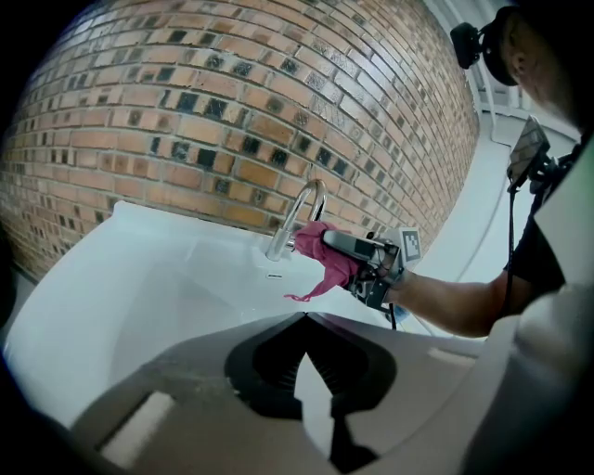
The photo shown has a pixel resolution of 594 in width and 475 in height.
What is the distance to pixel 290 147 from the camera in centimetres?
33.8

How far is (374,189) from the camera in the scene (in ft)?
1.621

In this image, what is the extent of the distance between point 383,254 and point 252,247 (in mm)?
349

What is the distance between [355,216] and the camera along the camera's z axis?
1.750ft

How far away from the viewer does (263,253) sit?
42.1 centimetres

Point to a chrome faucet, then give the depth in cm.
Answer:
[280,239], 39.0 cm

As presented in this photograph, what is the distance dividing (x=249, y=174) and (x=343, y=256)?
31.4 centimetres

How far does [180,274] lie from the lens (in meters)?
0.252

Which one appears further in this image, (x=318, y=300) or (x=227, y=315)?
(x=318, y=300)

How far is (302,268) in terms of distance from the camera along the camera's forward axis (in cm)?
46.2

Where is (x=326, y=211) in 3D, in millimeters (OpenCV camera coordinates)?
(93, -101, 481)

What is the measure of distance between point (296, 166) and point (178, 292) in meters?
0.424

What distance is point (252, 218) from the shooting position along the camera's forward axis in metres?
0.410

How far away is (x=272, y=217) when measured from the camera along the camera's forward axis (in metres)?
0.429

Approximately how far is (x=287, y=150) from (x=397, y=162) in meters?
0.456

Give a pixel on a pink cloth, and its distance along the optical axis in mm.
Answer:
(331, 260), 211 mm

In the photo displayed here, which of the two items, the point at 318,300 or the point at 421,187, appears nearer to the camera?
the point at 318,300

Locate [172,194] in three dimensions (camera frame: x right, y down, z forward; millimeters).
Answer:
(-344, -125, 291)

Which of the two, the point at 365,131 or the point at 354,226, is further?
the point at 354,226
